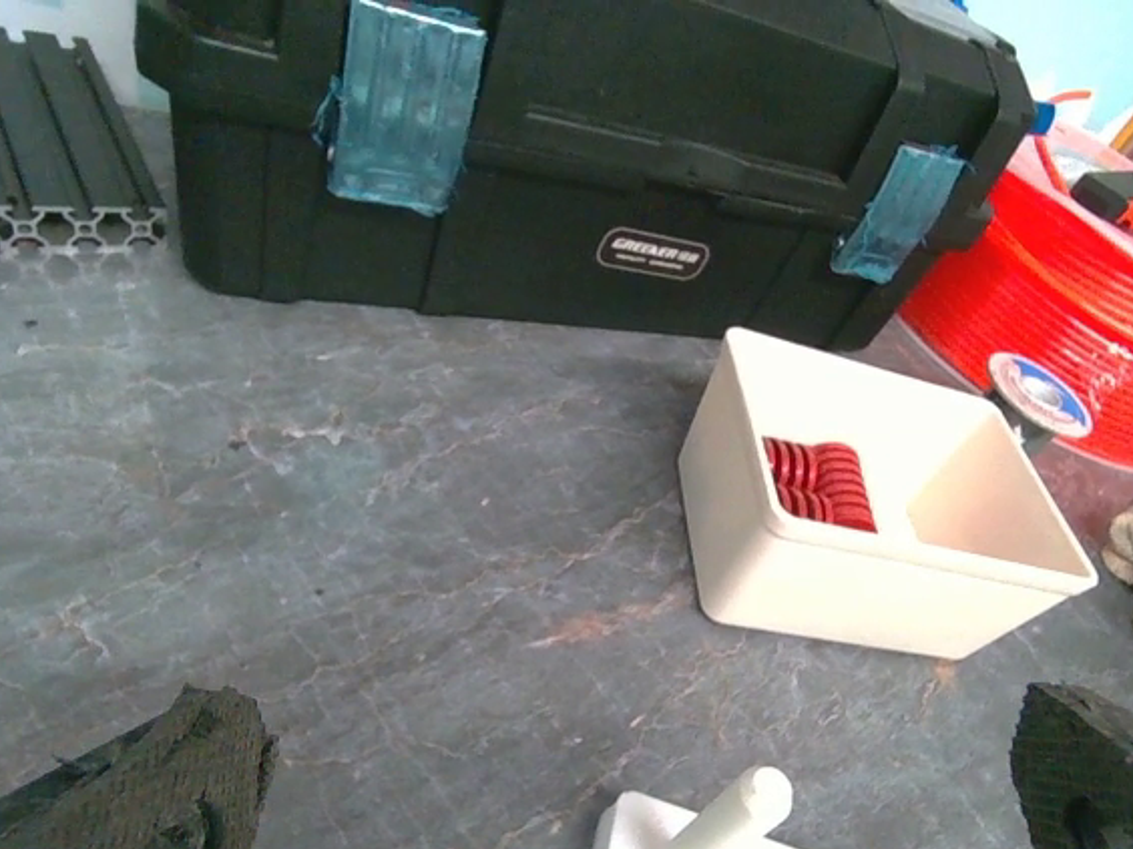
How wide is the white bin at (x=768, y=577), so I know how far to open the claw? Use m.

0.177 meters.

